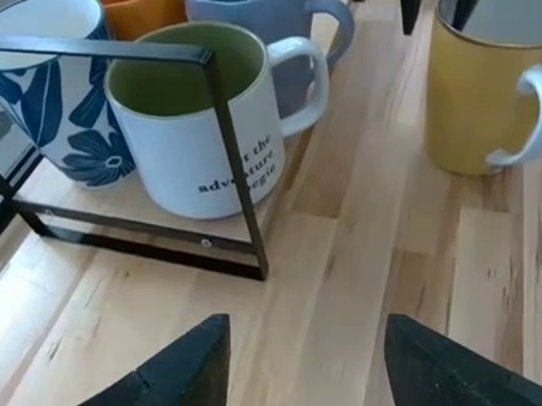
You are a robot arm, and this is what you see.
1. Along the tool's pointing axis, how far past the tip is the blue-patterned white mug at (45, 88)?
172 mm
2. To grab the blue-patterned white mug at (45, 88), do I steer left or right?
left
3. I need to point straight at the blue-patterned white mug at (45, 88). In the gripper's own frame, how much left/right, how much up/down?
left 137 mm, up 58 mm
